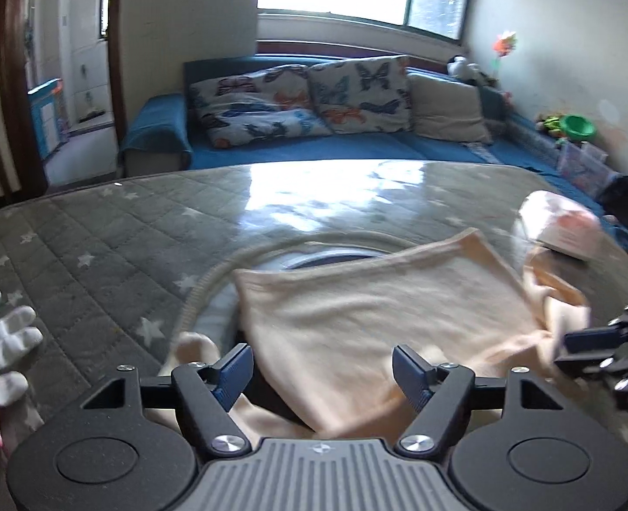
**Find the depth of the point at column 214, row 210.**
37.5 centimetres, roughly.

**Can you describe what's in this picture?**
A black gripper is in front of a table with a grey star-patterned cover and a piece of beige cloth on it, with a blue sofa and cushions behind.

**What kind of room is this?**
A living room

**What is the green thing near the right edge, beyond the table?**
A green plastic bowl or similar toy

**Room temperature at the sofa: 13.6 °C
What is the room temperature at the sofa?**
13.6 °C

